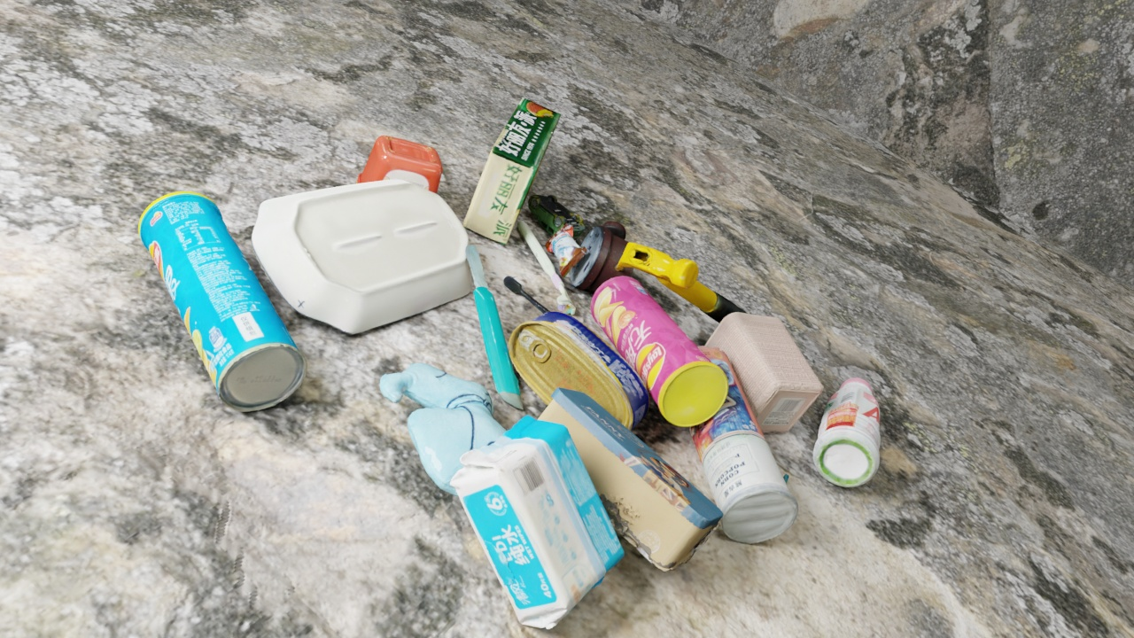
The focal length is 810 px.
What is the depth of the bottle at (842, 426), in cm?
94.7
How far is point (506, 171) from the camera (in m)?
1.052
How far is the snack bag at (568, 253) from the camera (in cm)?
101.2
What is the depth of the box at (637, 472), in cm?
69.2
